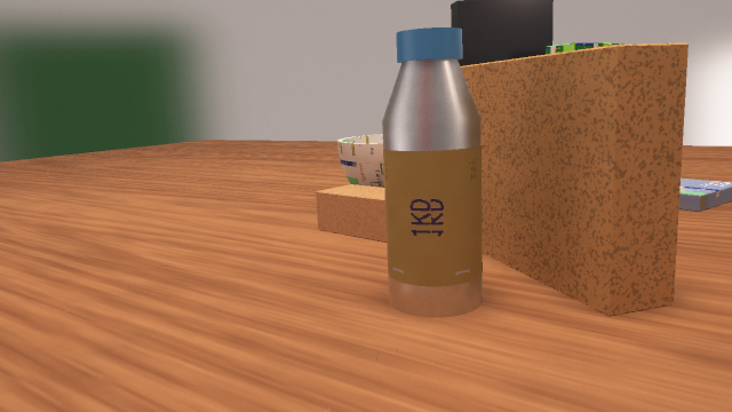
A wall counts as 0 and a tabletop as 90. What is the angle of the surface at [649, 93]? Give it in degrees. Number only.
0
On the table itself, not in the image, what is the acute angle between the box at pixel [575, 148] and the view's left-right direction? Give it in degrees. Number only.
73
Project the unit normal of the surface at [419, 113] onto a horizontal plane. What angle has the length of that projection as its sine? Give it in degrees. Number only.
69
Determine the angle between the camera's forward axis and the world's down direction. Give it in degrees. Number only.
79
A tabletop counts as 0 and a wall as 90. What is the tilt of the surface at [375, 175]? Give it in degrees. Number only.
71
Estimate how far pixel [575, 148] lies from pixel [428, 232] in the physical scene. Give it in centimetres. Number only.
8.0
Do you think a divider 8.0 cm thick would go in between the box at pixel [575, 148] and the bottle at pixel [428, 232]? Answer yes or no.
no
